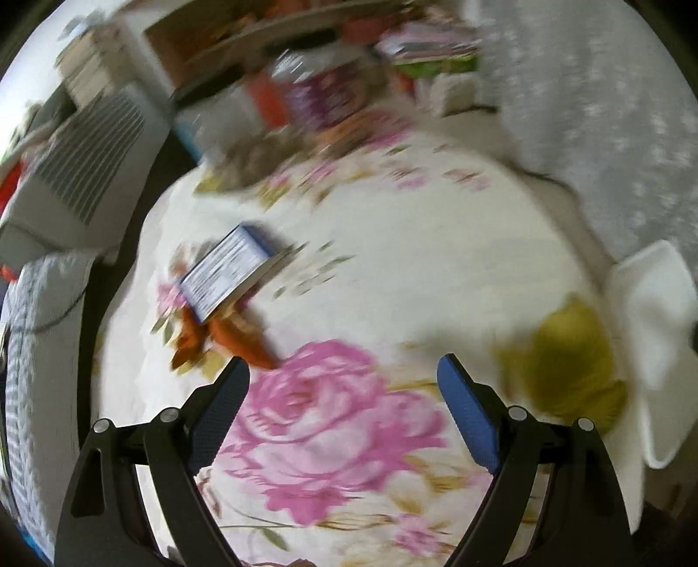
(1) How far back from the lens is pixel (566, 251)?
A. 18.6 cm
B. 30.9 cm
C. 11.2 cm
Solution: A. 18.6 cm
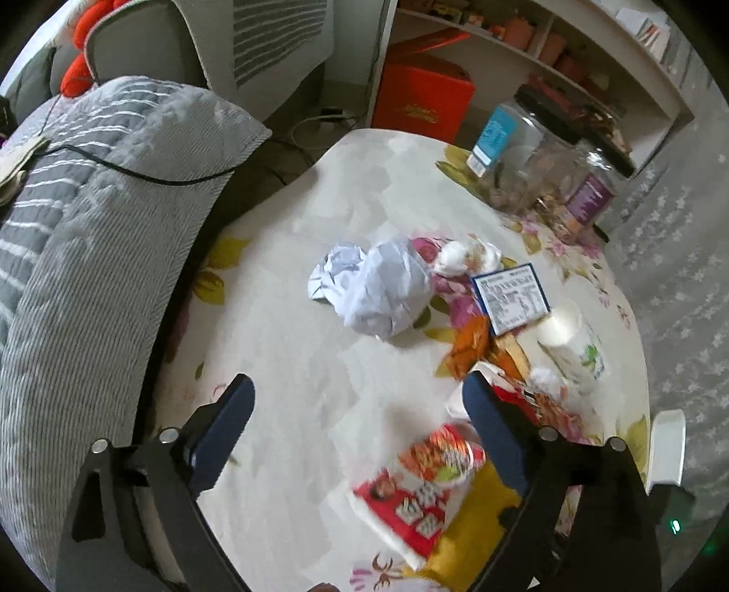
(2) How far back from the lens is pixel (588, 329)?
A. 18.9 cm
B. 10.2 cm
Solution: A. 18.9 cm
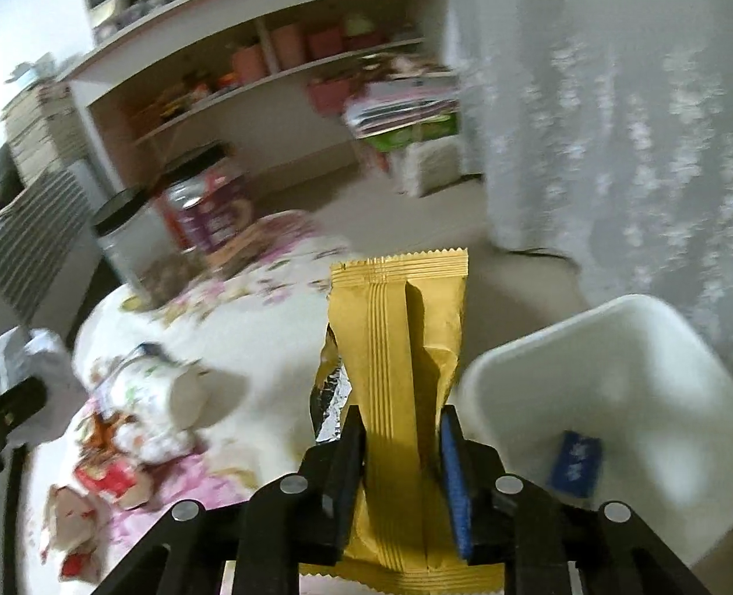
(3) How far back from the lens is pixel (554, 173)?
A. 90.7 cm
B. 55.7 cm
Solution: B. 55.7 cm
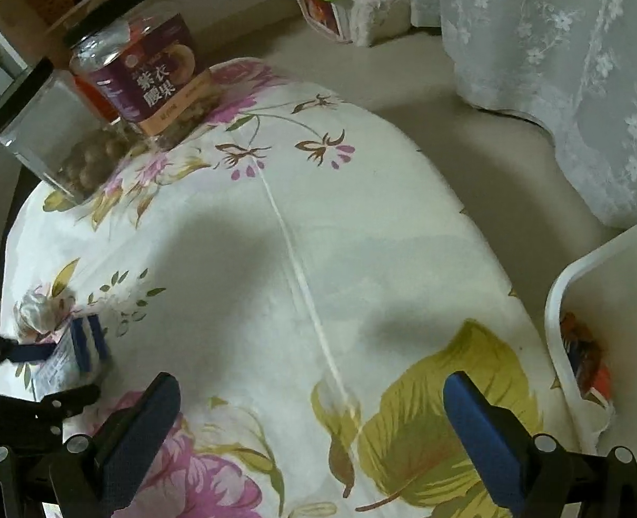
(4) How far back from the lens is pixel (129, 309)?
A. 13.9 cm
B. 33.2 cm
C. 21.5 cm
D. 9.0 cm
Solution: C. 21.5 cm
